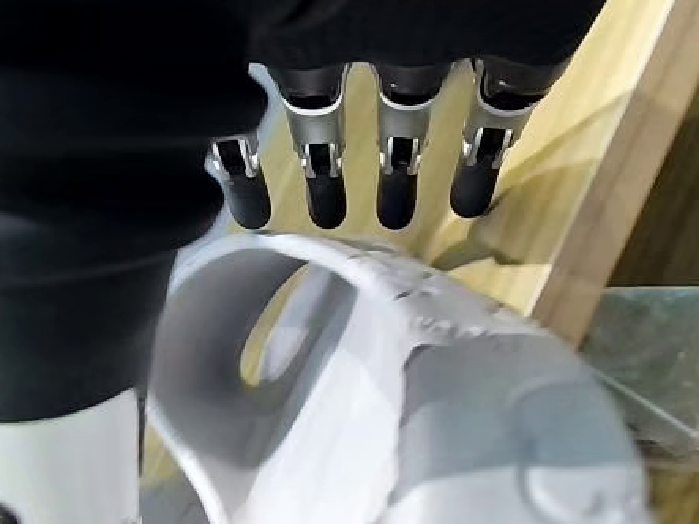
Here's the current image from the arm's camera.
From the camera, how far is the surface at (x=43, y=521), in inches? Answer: 3 inches.
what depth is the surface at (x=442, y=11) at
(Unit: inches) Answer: 3 inches.
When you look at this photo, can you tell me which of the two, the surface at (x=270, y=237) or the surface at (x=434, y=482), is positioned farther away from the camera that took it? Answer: The surface at (x=270, y=237).
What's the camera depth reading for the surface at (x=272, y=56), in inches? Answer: 3 inches.
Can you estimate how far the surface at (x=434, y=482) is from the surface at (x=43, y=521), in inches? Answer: 2 inches.
